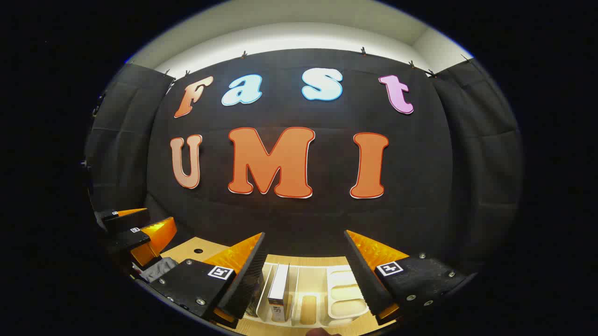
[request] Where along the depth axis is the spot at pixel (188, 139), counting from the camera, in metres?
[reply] 0.602
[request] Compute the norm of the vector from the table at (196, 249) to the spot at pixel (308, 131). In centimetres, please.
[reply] 89.6
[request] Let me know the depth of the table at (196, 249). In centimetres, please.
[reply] 56.7
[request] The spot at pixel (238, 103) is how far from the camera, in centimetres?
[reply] 57.9
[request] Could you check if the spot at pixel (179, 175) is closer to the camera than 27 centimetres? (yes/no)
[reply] No.
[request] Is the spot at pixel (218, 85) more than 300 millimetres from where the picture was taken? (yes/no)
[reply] Yes.
